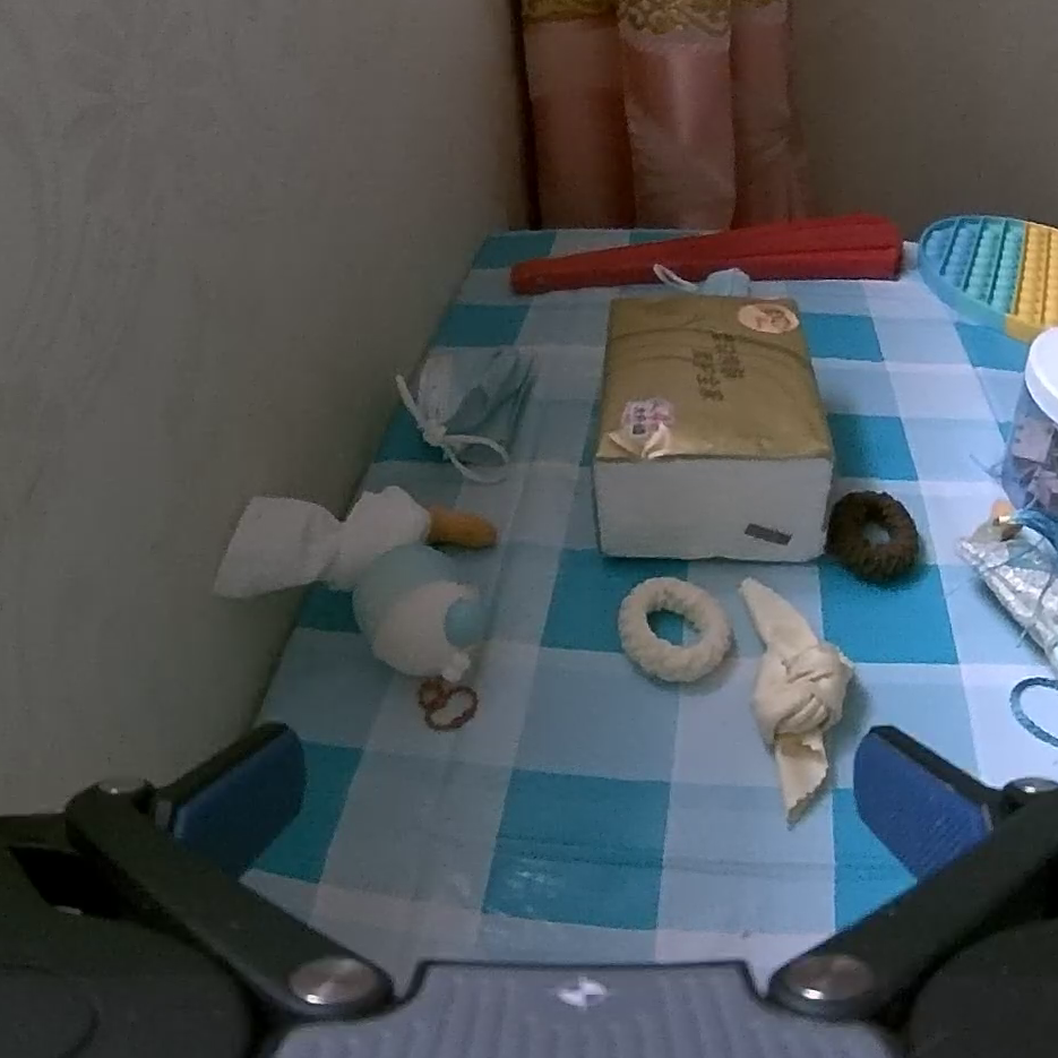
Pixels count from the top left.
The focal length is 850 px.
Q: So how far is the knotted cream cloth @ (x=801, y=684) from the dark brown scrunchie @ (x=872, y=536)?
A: About 10.8 cm
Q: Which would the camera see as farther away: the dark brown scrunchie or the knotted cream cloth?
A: The dark brown scrunchie
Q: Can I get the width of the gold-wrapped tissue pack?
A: About 9.0 cm
